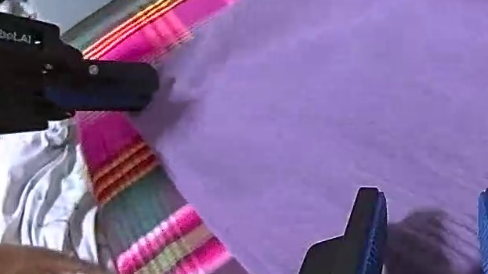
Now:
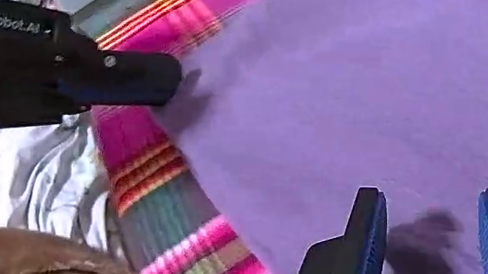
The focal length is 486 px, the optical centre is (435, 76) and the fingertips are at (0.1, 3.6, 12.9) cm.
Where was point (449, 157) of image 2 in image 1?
[413, 156]
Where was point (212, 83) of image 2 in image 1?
[186, 89]
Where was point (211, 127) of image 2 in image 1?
[187, 132]
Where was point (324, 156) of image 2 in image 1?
[293, 157]
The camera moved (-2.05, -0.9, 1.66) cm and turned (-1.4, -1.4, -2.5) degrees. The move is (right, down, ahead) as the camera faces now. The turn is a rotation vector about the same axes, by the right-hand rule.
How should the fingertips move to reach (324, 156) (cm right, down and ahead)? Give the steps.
Match in image 1: (293, 157)
Lens distortion: too large to triangulate
Depth by eye ~ 18.3 cm
Right of the camera = (x - centre x) * depth / focal length = (324 - 435) * 18.3 / 486 = -4.2 cm
Down from the camera = (y - centre y) * depth / focal length = (156 - 76) * 18.3 / 486 = 3.0 cm
Offset = (right, down, depth) - fingertips = (-4.2, 3.0, 18.3) - (0.1, 3.6, 12.9) = (-4.3, -0.6, 5.4) cm
Would closing now pinch that exact spot? no
